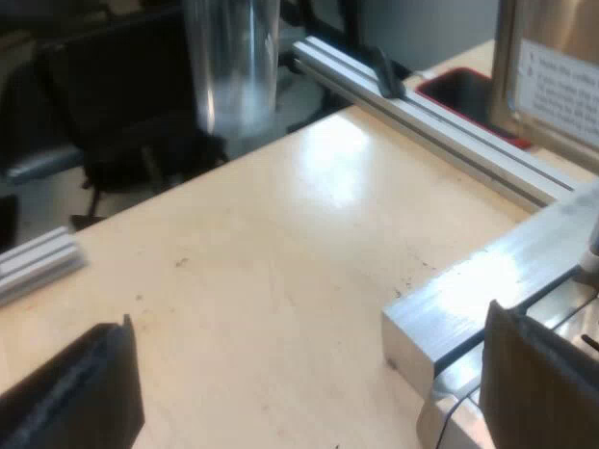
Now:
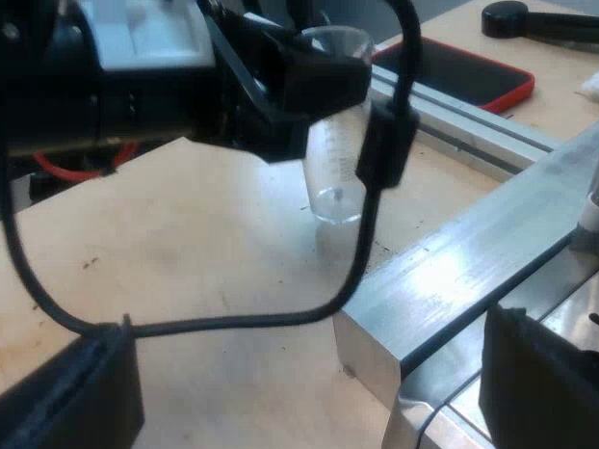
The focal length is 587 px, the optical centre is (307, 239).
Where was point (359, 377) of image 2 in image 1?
[400, 370]
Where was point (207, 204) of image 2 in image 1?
[275, 216]
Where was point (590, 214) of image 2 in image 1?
[588, 259]
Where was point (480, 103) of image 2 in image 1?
[509, 138]
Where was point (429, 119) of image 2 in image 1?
[468, 152]
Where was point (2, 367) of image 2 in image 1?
hidden
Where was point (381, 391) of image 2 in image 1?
[418, 384]
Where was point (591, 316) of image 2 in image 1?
[583, 337]
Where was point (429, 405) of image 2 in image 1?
[455, 396]
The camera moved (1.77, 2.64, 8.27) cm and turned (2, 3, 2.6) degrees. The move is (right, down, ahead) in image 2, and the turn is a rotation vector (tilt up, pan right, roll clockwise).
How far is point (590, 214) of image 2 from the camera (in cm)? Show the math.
Match in image 1: (588, 259)
Lens distortion: small
With the camera's turn undone = (588, 259) rotated by (-2, -3, -2.6) degrees = (553, 267)
Disparity in y = 267 - 214 = 53 px
Pixels from centre = 267 - 239 = 28 px
Depth = (focal length · move down - pixels from centre · move ahead) / disparity = (587 · 2.64 - 28 · 8.27) / 53 = (1549.68 - 231.56) / 53 = 1318.12 / 53 = 24.9 cm
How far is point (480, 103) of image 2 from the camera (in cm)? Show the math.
Match in image 1: (509, 138)
Lens distortion: small
With the camera's turn undone = (509, 138) rotated by (-2, -3, -2.6) degrees = (470, 152)
Disparity in y = 152 - 103 = 49 px
Pixels from centre = 152 - 239 = -87 px
Depth = (focal length · move down - pixels from centre · move ahead) / disparity = (587 · 2.64 - (-87) · 8.27) / 49 = (1549.68 - (-719.49)) / 49 = 2269.17 / 49 = 46.3 cm
